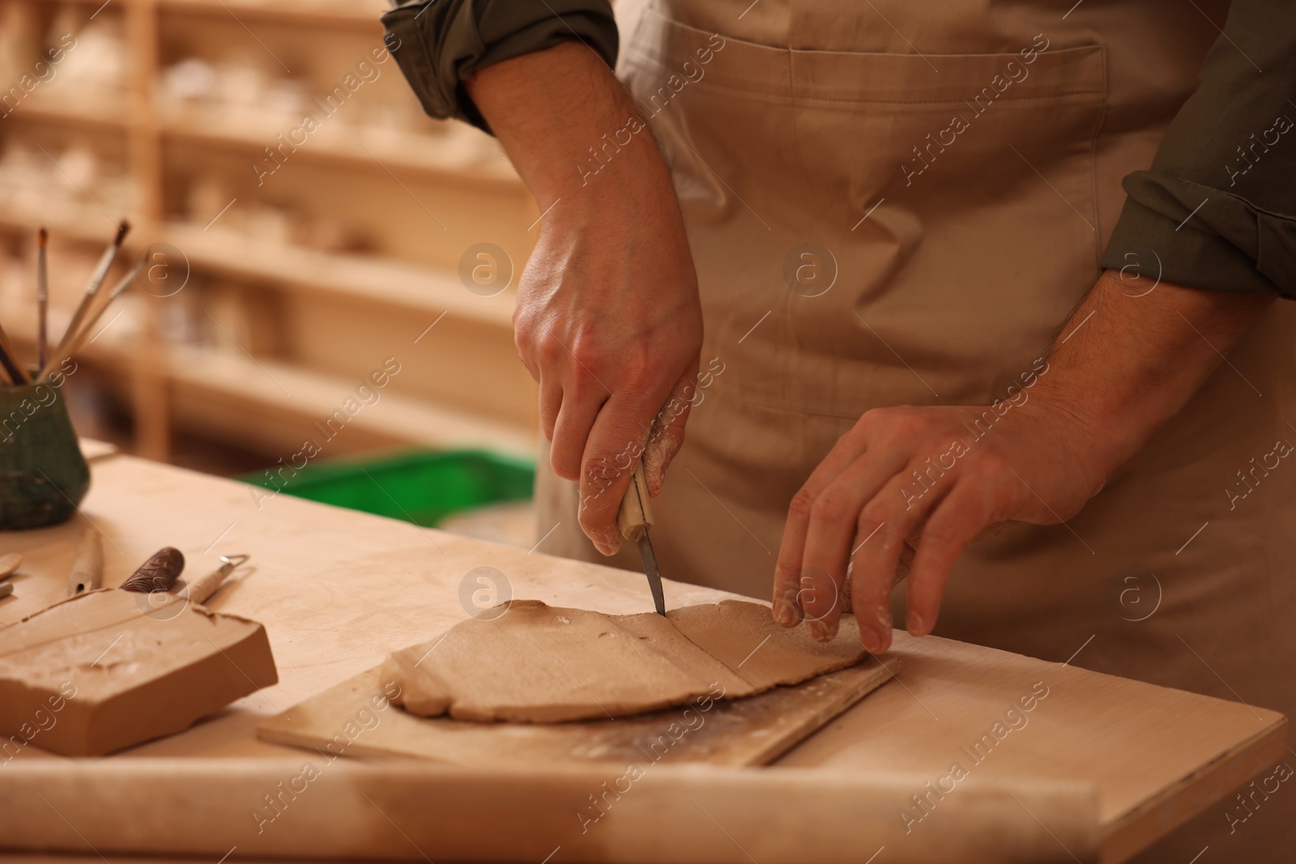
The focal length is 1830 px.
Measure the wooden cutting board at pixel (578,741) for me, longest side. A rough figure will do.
30 centimetres.

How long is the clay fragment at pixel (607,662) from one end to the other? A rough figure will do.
23 centimetres.

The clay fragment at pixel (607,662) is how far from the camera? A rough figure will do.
89 centimetres.

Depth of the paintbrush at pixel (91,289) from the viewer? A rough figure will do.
111 centimetres.

